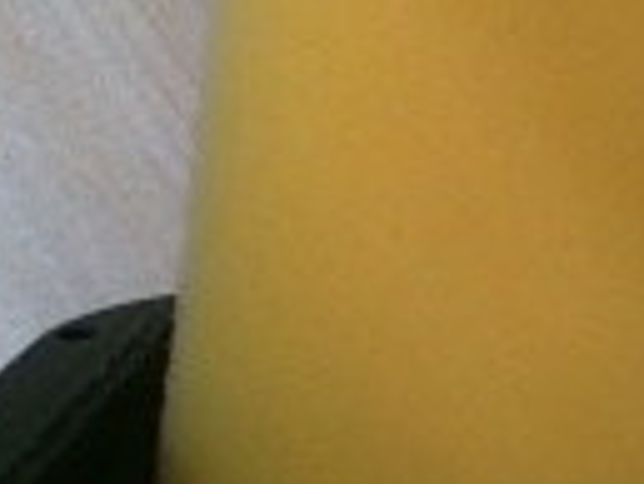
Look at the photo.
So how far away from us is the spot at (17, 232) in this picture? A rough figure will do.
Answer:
Around 12 cm
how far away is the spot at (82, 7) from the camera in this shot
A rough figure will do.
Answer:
Around 12 cm
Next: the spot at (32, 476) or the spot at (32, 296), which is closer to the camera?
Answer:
The spot at (32, 476)
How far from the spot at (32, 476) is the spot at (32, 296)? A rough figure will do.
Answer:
Around 5 cm
